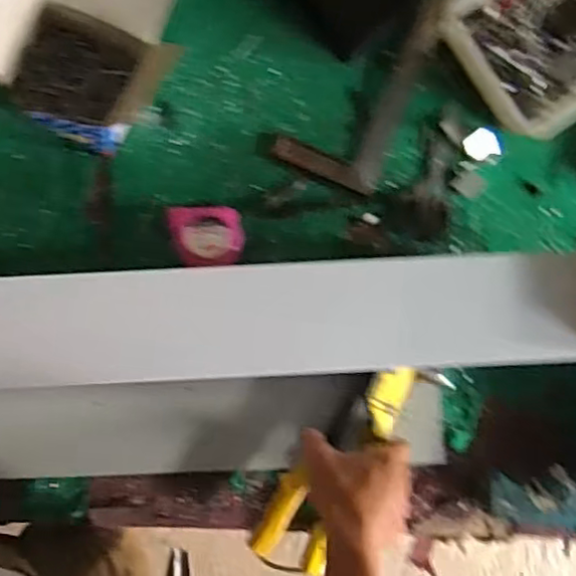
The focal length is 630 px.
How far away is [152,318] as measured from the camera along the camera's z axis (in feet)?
2.064

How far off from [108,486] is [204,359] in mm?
161

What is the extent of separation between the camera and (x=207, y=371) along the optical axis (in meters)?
0.643

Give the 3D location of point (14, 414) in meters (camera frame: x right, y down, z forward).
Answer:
(-0.277, 0.129, 0.592)

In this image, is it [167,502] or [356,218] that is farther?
[356,218]

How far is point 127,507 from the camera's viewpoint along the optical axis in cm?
61.2

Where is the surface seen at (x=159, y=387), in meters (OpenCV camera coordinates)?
(-0.136, 0.103, 0.632)

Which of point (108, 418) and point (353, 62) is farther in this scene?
point (353, 62)

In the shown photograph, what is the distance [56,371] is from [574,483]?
1.768 ft

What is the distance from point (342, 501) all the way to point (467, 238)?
33.5 centimetres

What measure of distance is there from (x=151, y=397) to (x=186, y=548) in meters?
0.789

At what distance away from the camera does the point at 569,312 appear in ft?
2.105

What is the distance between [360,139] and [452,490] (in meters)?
0.384

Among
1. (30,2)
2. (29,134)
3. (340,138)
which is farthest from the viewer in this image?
(340,138)

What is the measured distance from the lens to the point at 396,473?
0.598 meters

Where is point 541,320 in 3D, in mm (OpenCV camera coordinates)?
(226, 30, 647)

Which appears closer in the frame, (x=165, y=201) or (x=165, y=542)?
(x=165, y=201)

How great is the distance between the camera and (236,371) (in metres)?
0.648

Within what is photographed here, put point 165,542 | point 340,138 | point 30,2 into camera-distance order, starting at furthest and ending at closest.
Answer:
1. point 165,542
2. point 340,138
3. point 30,2

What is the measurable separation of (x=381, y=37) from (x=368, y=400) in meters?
0.378

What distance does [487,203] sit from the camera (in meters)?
0.740

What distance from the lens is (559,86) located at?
0.735 metres

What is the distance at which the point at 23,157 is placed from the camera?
0.605 m
